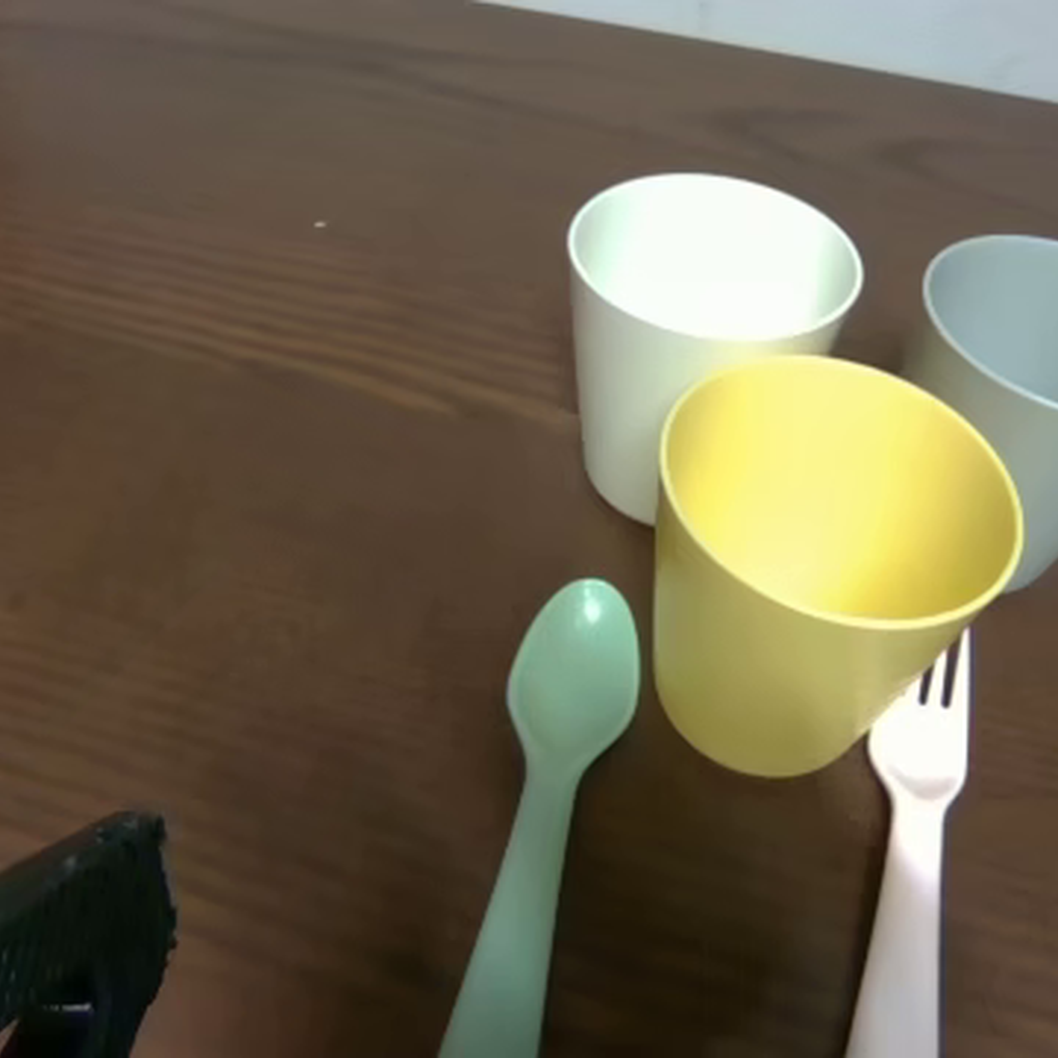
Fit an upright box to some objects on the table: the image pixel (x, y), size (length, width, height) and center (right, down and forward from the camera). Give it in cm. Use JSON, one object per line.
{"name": "yellow cup", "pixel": [827, 530], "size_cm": [7.6, 7.3, 8.3], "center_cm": [6.4, 1.7, 22.4]}

